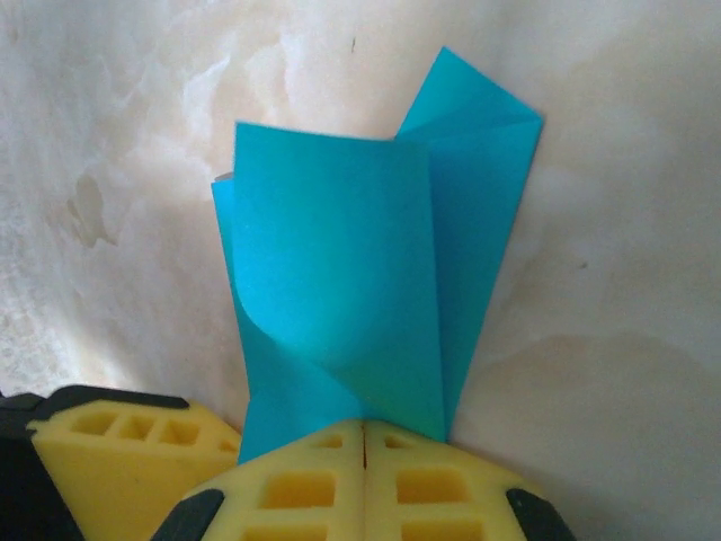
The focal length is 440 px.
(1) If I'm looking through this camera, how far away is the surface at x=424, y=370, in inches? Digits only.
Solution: 2.7
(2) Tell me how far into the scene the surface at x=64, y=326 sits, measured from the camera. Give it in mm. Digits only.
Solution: 233
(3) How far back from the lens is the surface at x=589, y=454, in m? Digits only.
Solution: 0.063
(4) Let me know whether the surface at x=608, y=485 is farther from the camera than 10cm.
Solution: no
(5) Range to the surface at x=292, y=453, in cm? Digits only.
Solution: 7.5
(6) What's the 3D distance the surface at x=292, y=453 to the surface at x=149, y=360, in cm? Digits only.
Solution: 11.4
